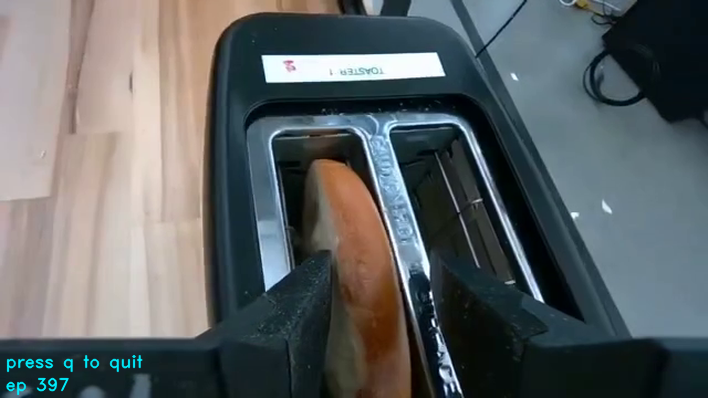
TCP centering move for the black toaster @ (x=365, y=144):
Left: 1 centimeter, up: 3 centimeters.
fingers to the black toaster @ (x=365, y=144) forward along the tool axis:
4 centimeters.
